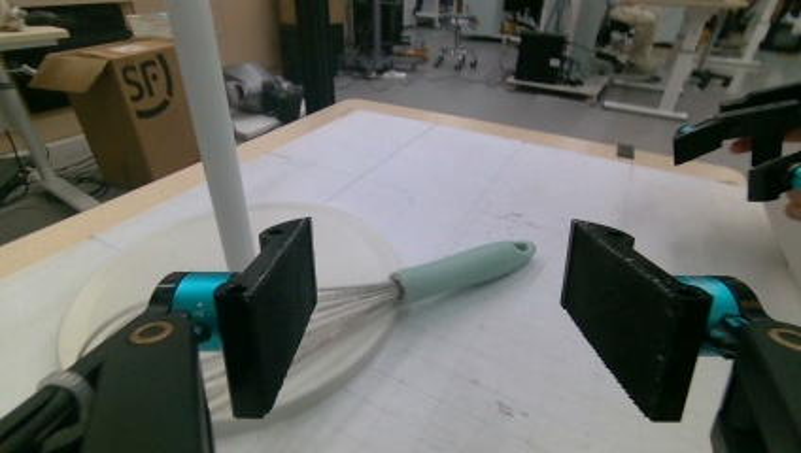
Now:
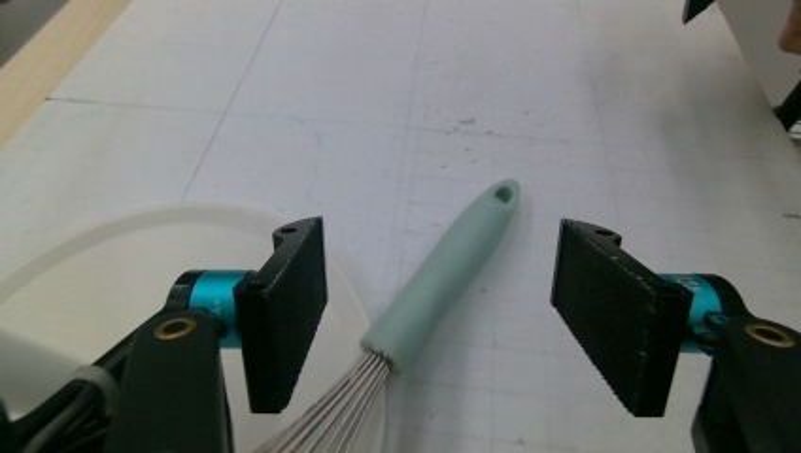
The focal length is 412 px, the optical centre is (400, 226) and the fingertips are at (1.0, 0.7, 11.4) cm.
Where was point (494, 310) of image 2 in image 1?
[488, 310]
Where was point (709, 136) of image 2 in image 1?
[719, 265]
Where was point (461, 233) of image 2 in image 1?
[481, 256]
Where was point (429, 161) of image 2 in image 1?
[479, 227]
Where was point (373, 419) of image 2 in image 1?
[373, 328]
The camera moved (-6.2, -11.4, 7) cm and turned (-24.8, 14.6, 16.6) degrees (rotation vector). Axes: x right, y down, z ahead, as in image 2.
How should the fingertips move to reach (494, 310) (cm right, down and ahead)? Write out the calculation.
Same point in image 1: (488, 310)
Lens distortion: small
Without the rotation = (488, 310) rotated by (24.8, -14.6, -16.6) degrees = (376, 117)
Parallax in y = 117 - 310 = -193 px
Pixels from centre = 117 - 226 = -109 px
Depth = (focal length · move down - pixels from centre · move ahead) / parallax = (412 · (-11.4) - (-109) · 7) / (-193) = (-4696.8 - (-763)) / (-193) = -3933.8 / (-193) = 20.4 cm
Right of the camera = (x - centre x) · depth / focal length = (494 - 400) · 20.4 / 412 = 4.7 cm
Down from the camera = (y - centre y) · depth / focal length = (310 - 226) · 20.4 / 412 = 4.2 cm
From the fingertips = (right, down, depth) - fingertips = (4.7, 4.2, 20.4) - (1.0, 0.7, 11.4) = (3.7, 3.5, 9.0) cm
Would the fingertips close on that exact spot? no
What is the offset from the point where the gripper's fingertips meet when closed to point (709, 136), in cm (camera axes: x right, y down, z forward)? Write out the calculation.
Same point in image 1: (719, 265)
Lens distortion: small
Without the rotation = (719, 265) rotated by (24.8, -14.6, -16.6) degrees = (570, 14)
Parallax in x = 570 - 709 = -139 px
Pixels from centre = 570 - 400 = 170 px
Depth = (focal length · move right - pixels from centre · move ahead) / parallax = (412 · (-6.2) - 170 · 7) / (-139) = (-2554.4 - 1190) / (-139) = -3744.4 / (-139) = 26.9 cm
Right of the camera ≈ 20.4 cm
Down from the camera ≈ -5.9 cm
From the fingertips = (right, down, depth) - fingertips = (20.4, -5.9, 26.9) - (1.0, 0.7, 11.4) = (19.4, -6.6, 15.5) cm
Would the fingertips close on that exact spot? no
